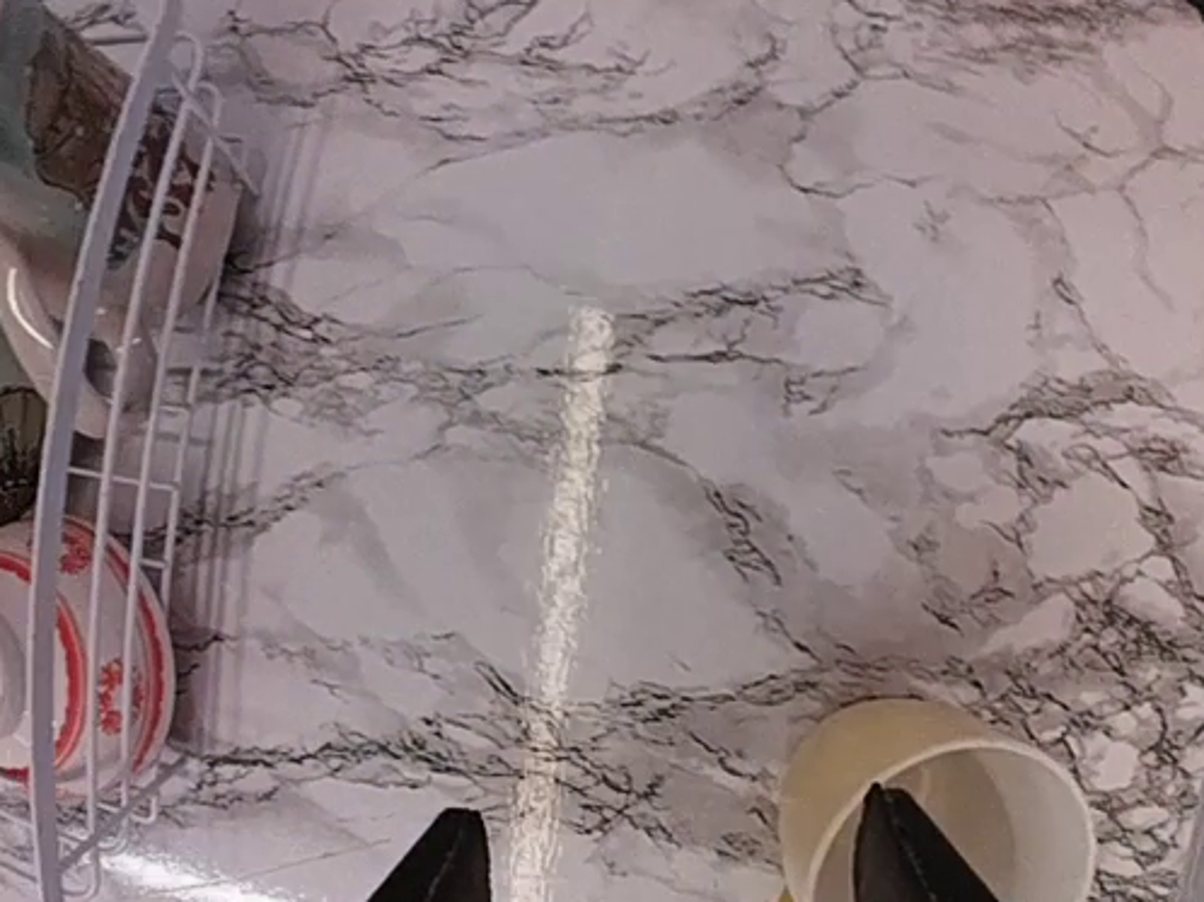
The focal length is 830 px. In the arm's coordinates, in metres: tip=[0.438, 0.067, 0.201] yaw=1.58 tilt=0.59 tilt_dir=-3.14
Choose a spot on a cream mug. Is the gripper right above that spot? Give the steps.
Cream mug: pixel (1004, 804)
Spot straight below the gripper: (656, 645)
Gap right in the image ≈ 0.108 m
Gap up in the image ≈ -0.051 m
Image right, in the arm's axes = (cos(yaw), sin(yaw)) = (cos(1.58), sin(1.58)) = (-0.009, 1.000)
Image up, in the arm's axes = (-sin(yaw), cos(yaw)) = (-1.000, -0.009)
Move = gap right × image right + gap up × image up = 0.108 × (-0.009, 1.000) + (-0.051) × (-1.000, -0.009) = (0.050, 0.108) m
New position = tip + move = (0.438, 0.067) + (0.050, 0.108) = (0.488, 0.175) m
Distance to move = √(0.050² + 0.108²) = 0.119 m
Lined up (within 0.02 m)? 0.119 ≥ 0.02, so no
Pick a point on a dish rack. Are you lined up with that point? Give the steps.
Dish rack: pixel (37, 842)
Spot straight below the gripper: (656, 645)
Gap right in the image ≈ -0.172 m
Gap up in the image ≈ -0.051 m
Image right, in the arm's axes = (cos(yaw), sin(yaw)) = (cos(1.58), sin(1.58)) = (-0.009, 1.000)
Image up, in the arm's axes = (-sin(yaw), cos(yaw)) = (-1.000, -0.009)
Move = gap right × image right + gap up × image up = -0.172 × (-0.009, 1.000) + (-0.051) × (-1.000, -0.009) = (0.053, -0.172) m
New position = tip + move = (0.438, 0.067) + (0.053, -0.172) = (0.491, -0.105) m
Distance to move = √(0.053² + (-0.172)²) = 0.180 m
Lined up (within 0.02 m)? 0.180 ≥ 0.02, so no
